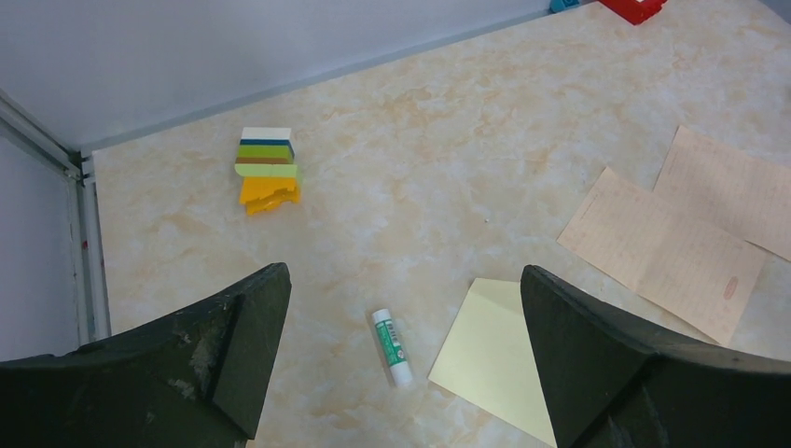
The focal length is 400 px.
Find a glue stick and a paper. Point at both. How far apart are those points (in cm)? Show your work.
Glue stick: pixel (382, 322), depth ~ 43.6 cm
Paper: pixel (673, 257), depth ~ 48.8 cm
Difference across the image ~ 35.9 cm
Depth difference = 48.8 - 43.6 = 5.2 cm
Distance = sqrt(difference across the image**2 + depth difference**2) = sqrt(35.9**2 + 5.2**2) = 36.3 cm
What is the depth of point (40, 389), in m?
0.05
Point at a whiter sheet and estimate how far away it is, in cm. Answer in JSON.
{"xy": [726, 186], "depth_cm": 53.3}
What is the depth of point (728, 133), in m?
0.57
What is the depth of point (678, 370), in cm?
6.3
